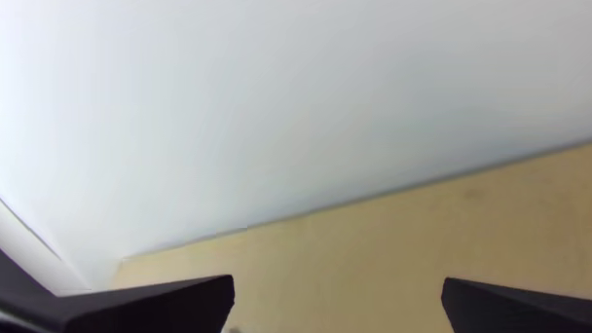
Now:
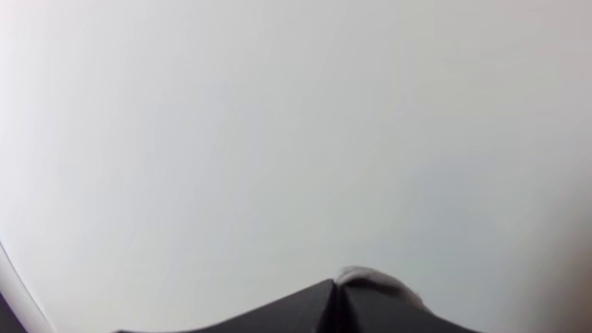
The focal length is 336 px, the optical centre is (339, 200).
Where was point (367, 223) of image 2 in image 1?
[271, 59]
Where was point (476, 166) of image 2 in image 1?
[334, 6]
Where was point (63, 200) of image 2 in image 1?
[58, 122]
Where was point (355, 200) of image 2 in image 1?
[260, 45]
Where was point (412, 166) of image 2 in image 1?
[290, 15]
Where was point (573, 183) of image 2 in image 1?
[415, 6]
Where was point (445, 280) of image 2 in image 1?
[338, 92]
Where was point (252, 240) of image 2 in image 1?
[201, 93]
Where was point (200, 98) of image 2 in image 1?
[148, 9]
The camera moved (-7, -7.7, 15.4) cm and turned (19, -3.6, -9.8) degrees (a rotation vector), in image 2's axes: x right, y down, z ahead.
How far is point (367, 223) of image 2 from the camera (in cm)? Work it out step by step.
Same point in image 1: (271, 59)
Lens distortion: too large to triangulate
Depth ≈ 31.7 cm
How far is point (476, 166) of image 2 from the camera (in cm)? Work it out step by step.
Same point in image 1: (334, 6)
Lens distortion: too large to triangulate
Depth ≈ 27.1 cm
